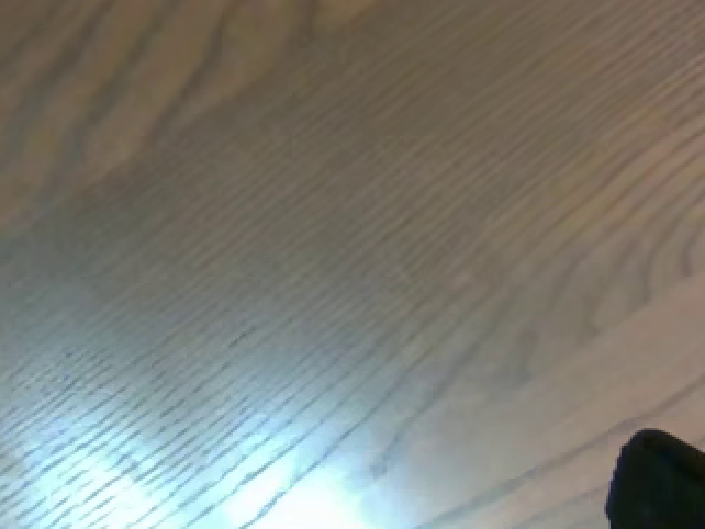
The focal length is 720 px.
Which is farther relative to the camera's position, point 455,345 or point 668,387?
point 668,387

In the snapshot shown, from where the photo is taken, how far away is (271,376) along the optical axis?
30.8cm

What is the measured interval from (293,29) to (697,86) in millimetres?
178

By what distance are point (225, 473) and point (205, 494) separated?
1.4cm

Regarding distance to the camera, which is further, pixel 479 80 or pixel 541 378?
pixel 541 378

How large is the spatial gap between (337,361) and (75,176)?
0.445ft

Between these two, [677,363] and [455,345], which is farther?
[677,363]

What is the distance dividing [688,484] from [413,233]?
0.23 meters

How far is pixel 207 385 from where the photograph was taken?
30.0 cm

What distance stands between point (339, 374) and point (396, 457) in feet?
0.17

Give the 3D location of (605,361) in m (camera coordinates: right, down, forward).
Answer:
(0.113, 0.044, 0.355)

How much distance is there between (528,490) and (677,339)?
0.323 ft

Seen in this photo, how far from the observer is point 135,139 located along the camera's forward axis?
0.879 ft

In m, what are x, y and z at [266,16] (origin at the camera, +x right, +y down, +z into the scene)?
(-0.034, -0.096, 0.272)

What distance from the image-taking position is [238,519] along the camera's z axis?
31.9 cm

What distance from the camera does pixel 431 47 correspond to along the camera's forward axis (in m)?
0.30

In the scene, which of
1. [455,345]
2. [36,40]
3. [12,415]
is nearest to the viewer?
[36,40]

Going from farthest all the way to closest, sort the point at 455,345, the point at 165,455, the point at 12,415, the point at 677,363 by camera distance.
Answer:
1. the point at 677,363
2. the point at 455,345
3. the point at 165,455
4. the point at 12,415

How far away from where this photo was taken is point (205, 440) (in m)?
0.31

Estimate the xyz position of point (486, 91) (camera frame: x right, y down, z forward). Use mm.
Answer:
(53, -72, 307)

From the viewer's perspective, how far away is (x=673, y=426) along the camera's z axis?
0.38 metres

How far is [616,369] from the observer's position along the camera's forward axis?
1.174 ft

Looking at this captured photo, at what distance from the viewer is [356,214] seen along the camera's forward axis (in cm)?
30.3
